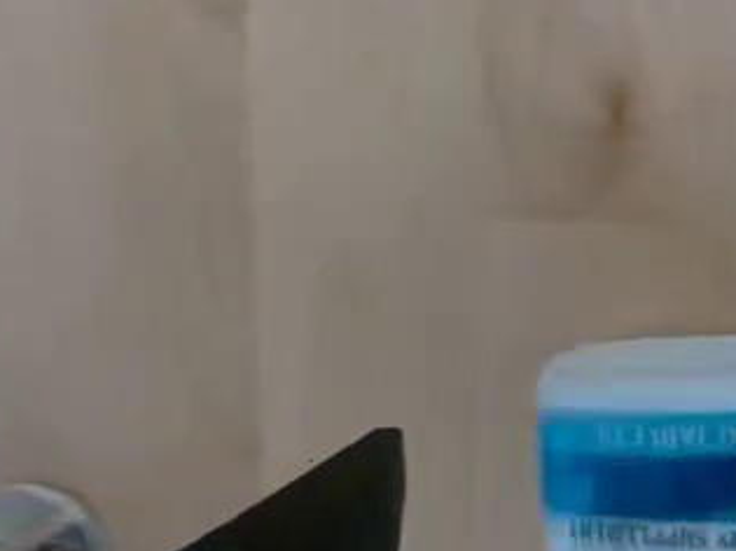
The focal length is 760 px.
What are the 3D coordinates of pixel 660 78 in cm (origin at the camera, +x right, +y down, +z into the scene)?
(5.2, -3.5, 12.9)

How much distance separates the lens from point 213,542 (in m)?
0.07

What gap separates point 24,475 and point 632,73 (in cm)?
15.6

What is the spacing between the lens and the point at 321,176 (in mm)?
151

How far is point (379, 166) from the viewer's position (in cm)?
14.8

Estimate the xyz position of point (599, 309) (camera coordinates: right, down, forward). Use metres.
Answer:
(0.044, 0.006, 0.138)

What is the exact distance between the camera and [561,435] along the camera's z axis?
11.3 cm

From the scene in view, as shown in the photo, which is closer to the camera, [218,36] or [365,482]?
[365,482]

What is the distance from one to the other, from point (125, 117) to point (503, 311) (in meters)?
0.08

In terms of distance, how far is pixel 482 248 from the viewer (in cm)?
14.3

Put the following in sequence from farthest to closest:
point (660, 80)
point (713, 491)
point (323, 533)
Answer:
1. point (660, 80)
2. point (713, 491)
3. point (323, 533)

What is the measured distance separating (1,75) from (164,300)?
55 millimetres

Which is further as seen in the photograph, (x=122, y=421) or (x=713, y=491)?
(x=122, y=421)

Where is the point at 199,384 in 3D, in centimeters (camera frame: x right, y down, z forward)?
(-3.4, 2.3, 16.6)

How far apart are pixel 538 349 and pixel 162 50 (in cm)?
9.3

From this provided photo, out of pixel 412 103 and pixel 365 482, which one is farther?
pixel 412 103

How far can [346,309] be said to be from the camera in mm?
153

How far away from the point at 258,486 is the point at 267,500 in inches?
3.42

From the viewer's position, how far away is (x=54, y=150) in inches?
6.63

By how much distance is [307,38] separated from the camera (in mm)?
149

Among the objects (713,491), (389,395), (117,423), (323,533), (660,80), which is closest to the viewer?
(323,533)

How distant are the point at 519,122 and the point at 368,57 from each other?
0.03 metres

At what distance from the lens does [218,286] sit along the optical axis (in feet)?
0.53
